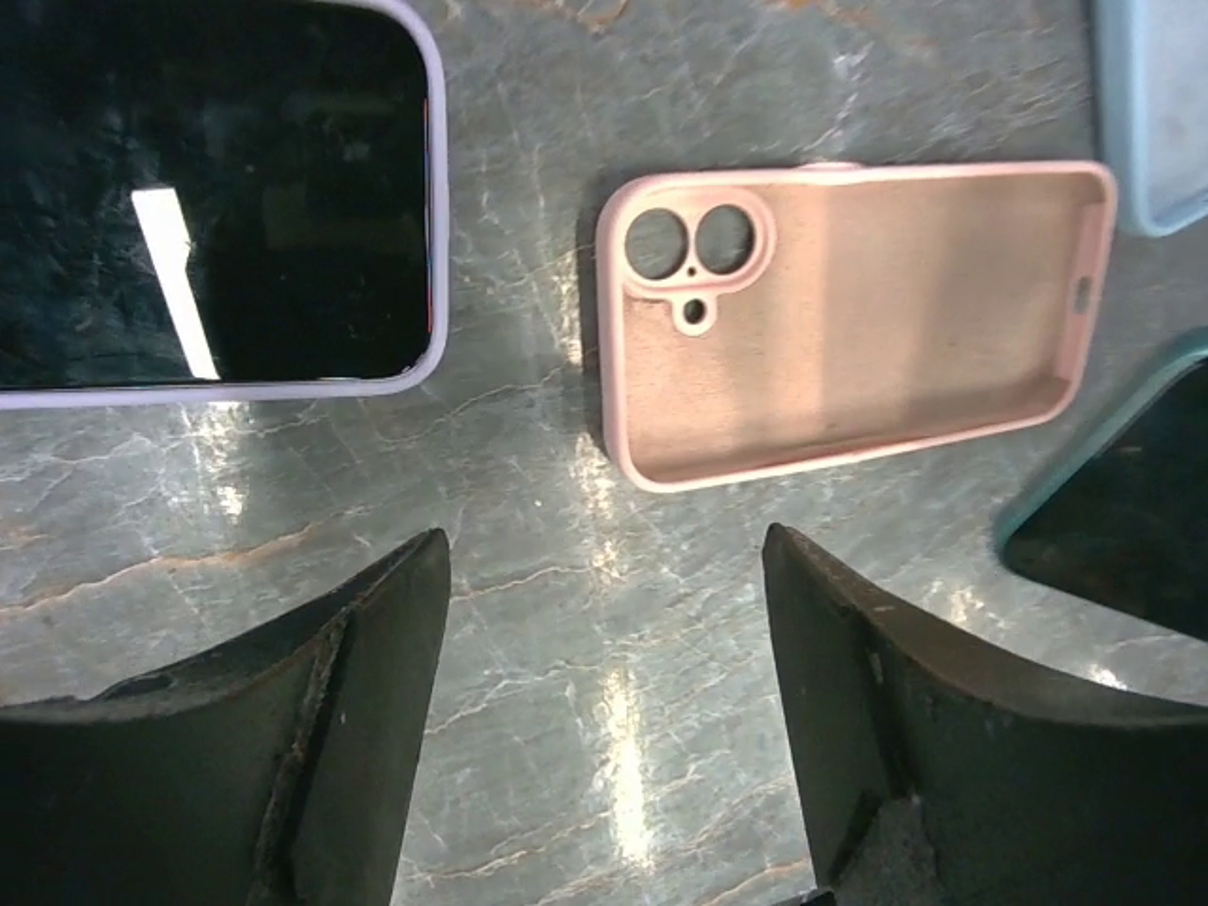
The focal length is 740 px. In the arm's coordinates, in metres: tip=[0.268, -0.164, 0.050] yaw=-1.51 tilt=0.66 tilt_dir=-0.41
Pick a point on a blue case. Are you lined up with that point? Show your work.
Blue case: pixel (1152, 42)
Where the gripper would land if it went straight down: (552, 482)
Gap right in the image ≈ 0.171 m
Gap up in the image ≈ 0.110 m
Image right, in the arm's axes = (cos(yaw), sin(yaw)) = (cos(-1.51), sin(-1.51)) = (0.061, -0.998)
Image up, in the arm's axes = (-sin(yaw), cos(yaw)) = (0.998, 0.061)
Move = gap right * image right + gap up * image up = 0.171 * (0.061, -0.998) + 0.110 * (0.998, 0.061) = (0.120, -0.164) m
Goal = tip + move = (0.268, -0.164) + (0.120, -0.164) = (0.388, -0.328) m
Length of the move = sqrt(0.120^2 + (-0.164)^2) = 0.203 m
Lined up (within 0.02 m)? 0.203 >= 0.02, so no
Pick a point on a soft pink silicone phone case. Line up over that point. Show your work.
Soft pink silicone phone case: pixel (912, 306)
Where the gripper would land if it went straight down: (552, 482)
Gap right in the image ≈ 0.106 m
Gap up in the image ≈ 0.040 m
Image right, in the arm's axes = (cos(yaw), sin(yaw)) = (cos(-1.51), sin(-1.51)) = (0.061, -0.998)
Image up, in the arm's axes = (-sin(yaw), cos(yaw)) = (0.998, 0.061)
Move = gap right * image right + gap up * image up = 0.106 * (0.061, -0.998) + 0.040 * (0.998, 0.061) = (0.046, -0.103) m
Goal = tip + move = (0.268, -0.164) + (0.046, -0.103) = (0.314, -0.267) m
Length of the move = sqrt(0.046^2 + (-0.103)^2) = 0.113 m
Lined up to begin with (within 0.02 m)? 0.113 >= 0.02, so no
